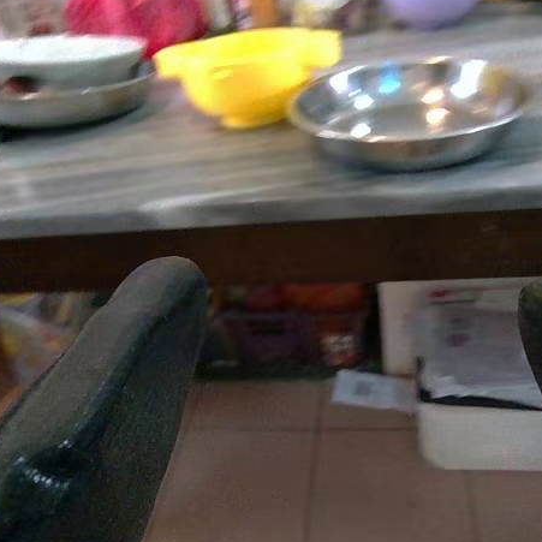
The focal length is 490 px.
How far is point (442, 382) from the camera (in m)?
0.749
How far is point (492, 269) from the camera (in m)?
0.297
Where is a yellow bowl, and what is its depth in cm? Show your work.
Pixel: (242, 77)
Endpoints: (185, 92), (337, 61)
Span in the image = √((337 - 185)² + (92 - 61)²) = 155 px
True span ≈ 11.3 cm
Depth = focal length · true span / span in the image = 490 · 11.3 / 155 = 35.7 cm
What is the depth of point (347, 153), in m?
0.296
